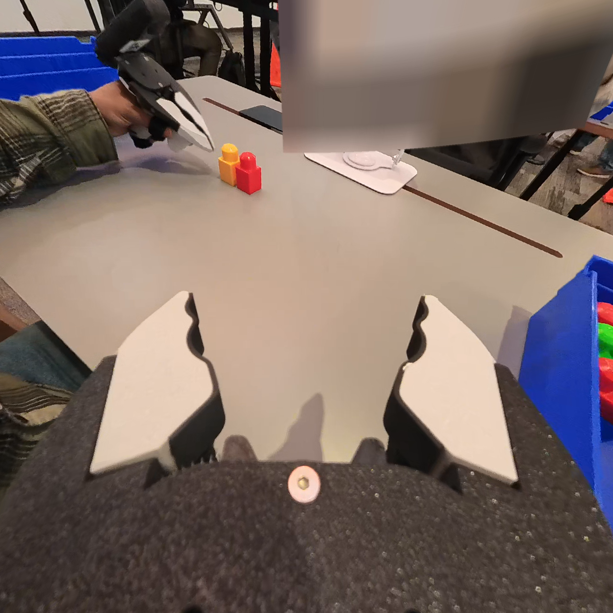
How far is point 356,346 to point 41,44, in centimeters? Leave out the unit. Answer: 84.6
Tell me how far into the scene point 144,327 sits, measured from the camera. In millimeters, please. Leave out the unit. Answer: 94
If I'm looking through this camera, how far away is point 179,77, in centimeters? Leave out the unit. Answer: 206.5
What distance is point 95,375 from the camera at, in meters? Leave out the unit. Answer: 0.075
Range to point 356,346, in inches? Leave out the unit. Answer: 11.7
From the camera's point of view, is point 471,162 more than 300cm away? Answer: No
